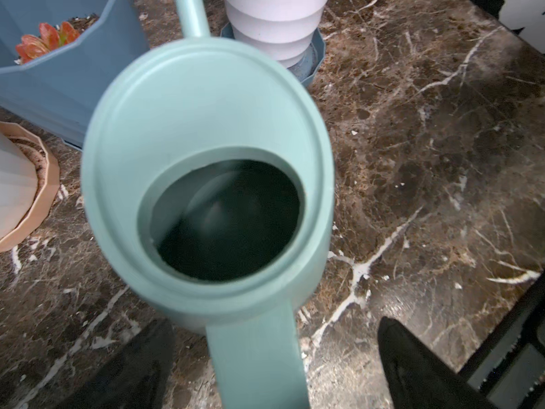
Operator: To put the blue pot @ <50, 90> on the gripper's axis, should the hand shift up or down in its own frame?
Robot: up
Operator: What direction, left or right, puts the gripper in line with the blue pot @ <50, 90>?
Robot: left
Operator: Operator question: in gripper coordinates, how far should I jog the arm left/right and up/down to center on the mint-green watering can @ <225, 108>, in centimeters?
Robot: 1.7 cm to the left and 7.8 cm up
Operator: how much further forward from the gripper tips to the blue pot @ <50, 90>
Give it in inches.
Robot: about 4.1 in
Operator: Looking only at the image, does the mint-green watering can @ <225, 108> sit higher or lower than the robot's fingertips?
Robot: higher
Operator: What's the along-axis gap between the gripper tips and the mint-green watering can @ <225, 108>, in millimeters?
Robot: about 22 mm
